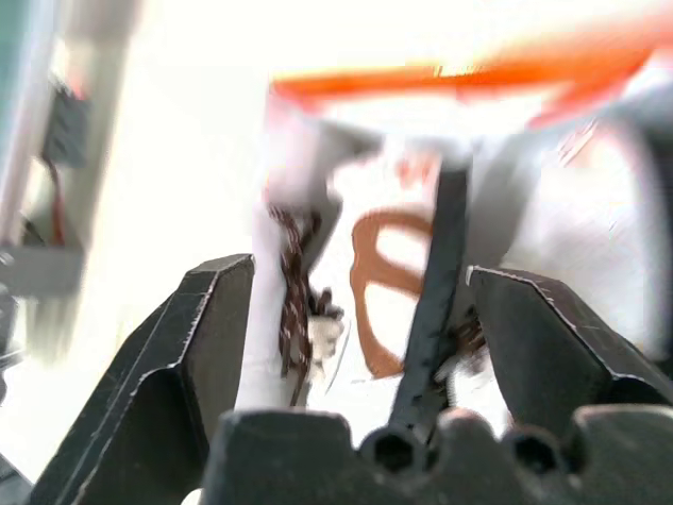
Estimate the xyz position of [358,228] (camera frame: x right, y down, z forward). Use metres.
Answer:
(0.009, -0.009, 0.159)

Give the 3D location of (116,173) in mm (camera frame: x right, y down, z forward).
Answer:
(-166, -59, 315)

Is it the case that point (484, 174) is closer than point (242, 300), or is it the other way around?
point (242, 300)

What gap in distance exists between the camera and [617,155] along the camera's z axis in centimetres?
11.1

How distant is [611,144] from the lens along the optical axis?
0.112 m

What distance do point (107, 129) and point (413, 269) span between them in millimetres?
290

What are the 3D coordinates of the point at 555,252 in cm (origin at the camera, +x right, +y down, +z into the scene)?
(6.2, 0.0, 11.9)

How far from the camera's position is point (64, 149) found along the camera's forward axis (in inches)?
13.58

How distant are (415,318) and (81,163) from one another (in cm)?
31.6

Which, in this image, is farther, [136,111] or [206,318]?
[136,111]

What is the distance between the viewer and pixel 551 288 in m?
0.077

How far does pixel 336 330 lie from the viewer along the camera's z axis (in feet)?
0.554

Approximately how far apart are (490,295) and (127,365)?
0.244 ft

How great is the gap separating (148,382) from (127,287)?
0.272 m

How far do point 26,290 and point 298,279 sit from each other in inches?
10.07

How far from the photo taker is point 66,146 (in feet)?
1.132

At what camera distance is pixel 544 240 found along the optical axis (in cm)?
12.4

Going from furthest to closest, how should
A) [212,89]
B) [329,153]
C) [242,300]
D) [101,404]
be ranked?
[212,89] > [329,153] > [242,300] > [101,404]

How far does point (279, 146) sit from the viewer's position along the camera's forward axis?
0.558 feet

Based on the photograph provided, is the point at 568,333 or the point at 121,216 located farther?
the point at 121,216

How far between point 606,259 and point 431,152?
68 millimetres

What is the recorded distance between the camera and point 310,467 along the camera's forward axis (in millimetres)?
49

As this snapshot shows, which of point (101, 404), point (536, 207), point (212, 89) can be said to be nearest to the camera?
point (101, 404)
